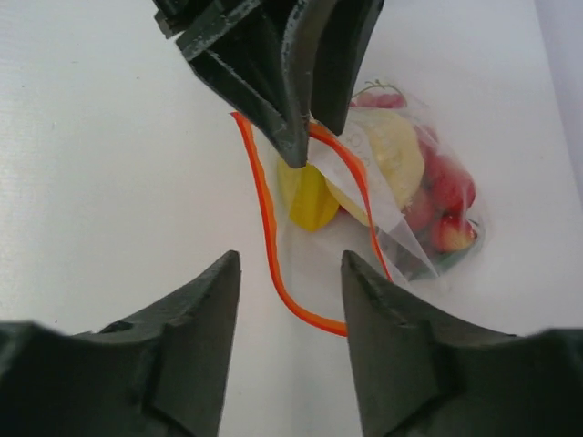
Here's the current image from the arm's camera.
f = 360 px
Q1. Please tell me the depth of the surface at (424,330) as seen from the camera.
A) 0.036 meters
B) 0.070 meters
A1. B)

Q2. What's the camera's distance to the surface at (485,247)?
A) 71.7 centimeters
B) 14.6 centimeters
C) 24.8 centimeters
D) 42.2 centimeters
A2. D)

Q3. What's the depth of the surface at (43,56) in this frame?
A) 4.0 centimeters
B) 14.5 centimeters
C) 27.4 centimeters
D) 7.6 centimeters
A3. C)

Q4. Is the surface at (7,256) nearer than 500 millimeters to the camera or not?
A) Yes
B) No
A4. A)

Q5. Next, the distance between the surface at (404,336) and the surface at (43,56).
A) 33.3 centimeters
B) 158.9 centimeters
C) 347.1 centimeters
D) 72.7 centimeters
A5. A)

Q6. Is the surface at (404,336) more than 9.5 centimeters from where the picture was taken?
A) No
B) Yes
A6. A)

